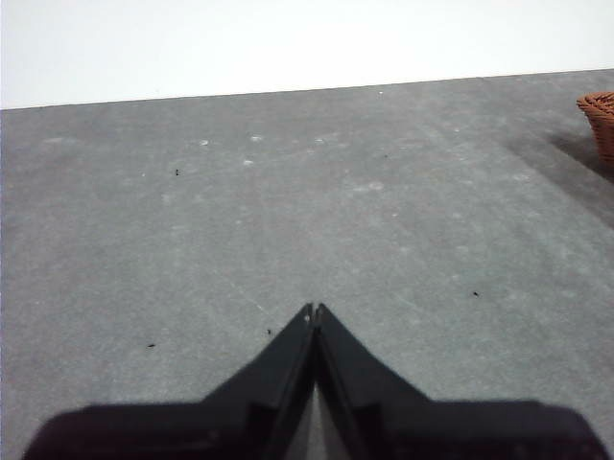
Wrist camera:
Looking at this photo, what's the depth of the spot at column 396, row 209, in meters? 0.405 meters.
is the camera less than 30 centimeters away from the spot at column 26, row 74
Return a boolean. False
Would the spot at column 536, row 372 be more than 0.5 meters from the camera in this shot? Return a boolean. False
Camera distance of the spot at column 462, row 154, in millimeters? 501 millimeters, roughly.
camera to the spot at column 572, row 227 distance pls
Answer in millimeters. About 374 millimeters.
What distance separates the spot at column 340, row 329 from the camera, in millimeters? 111 millimeters or so.
